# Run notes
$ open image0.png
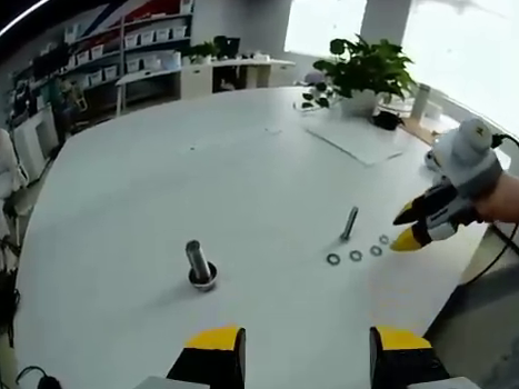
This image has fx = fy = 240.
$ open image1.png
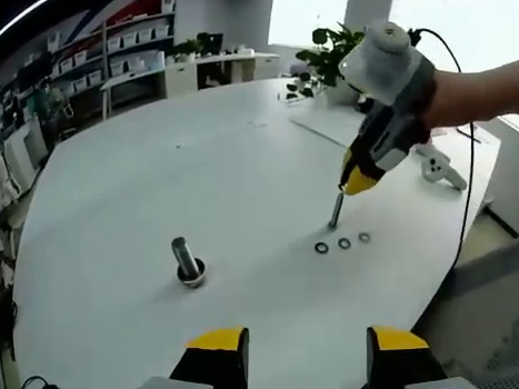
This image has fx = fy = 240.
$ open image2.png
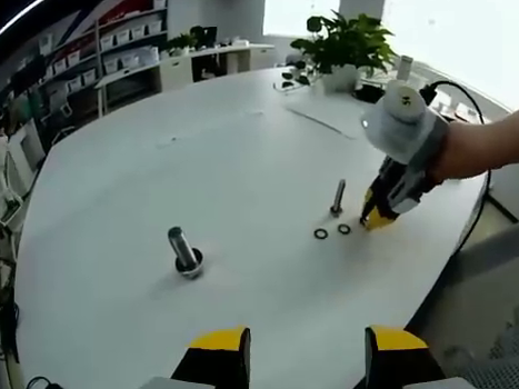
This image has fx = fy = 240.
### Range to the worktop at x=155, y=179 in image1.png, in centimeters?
45.2

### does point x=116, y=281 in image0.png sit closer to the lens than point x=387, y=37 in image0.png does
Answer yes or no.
yes

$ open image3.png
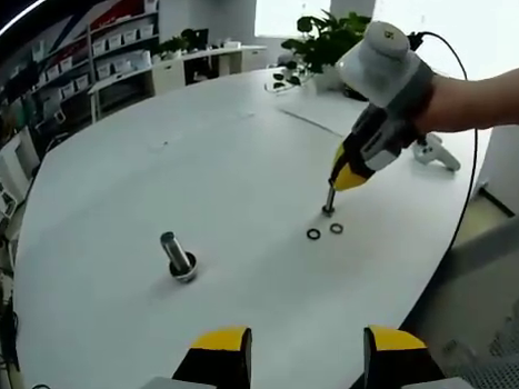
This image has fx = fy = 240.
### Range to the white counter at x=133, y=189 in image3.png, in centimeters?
41.7

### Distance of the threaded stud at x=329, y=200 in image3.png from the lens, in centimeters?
31.6

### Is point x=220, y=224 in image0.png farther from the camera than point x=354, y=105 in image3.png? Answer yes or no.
no

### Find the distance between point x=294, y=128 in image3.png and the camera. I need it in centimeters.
56.7

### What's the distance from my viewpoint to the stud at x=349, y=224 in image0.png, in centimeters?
31.0

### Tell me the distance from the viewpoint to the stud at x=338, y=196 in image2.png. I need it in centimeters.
30.7

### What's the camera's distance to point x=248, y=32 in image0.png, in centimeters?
463.8

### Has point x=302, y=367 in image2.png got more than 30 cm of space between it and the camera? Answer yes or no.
no

